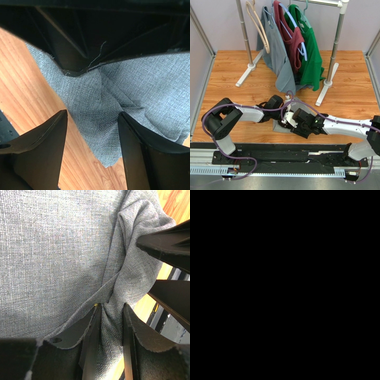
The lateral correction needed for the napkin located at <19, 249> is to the left.
